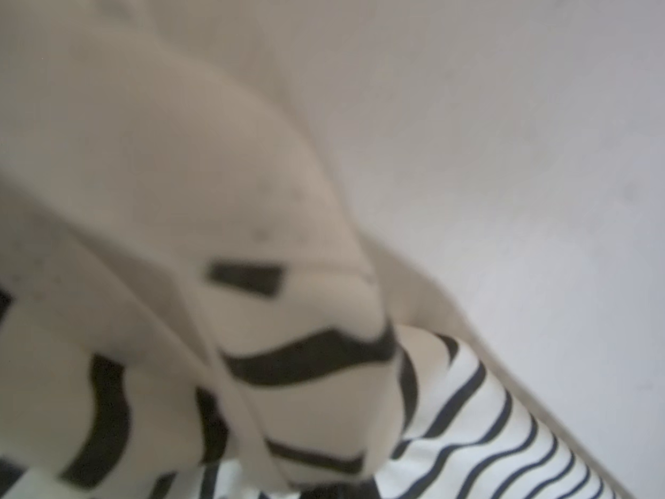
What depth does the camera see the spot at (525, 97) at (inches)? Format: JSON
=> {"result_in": 2.8}
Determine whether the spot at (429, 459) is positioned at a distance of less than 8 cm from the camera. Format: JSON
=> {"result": false}
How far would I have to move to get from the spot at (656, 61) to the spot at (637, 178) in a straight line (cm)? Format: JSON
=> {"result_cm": 2.5}
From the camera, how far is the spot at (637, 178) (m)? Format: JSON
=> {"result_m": 0.088}
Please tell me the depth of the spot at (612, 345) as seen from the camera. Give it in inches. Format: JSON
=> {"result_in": 4.5}
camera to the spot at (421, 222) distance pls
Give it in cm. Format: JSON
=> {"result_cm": 7.6}
